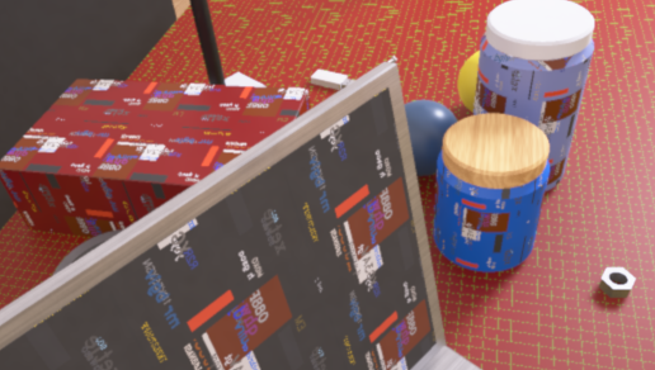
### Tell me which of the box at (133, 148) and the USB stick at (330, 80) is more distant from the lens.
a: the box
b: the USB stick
b

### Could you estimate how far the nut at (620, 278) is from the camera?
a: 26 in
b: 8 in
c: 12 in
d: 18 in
d

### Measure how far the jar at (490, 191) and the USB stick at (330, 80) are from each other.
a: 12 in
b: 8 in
a

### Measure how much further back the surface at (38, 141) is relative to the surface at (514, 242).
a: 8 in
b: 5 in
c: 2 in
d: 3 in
d

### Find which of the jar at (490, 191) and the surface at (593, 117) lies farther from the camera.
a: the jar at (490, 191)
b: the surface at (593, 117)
b

